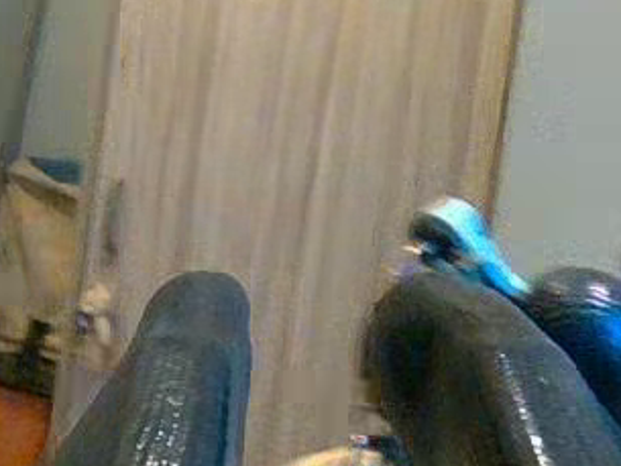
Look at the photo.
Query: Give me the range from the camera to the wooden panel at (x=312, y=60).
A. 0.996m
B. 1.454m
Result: A
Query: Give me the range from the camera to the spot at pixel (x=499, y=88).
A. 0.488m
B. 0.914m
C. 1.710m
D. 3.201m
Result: B
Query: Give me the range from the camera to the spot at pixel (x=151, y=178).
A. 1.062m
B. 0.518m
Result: A
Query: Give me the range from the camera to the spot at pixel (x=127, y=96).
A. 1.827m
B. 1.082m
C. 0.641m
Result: B
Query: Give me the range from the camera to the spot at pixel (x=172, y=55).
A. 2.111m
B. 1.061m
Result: B
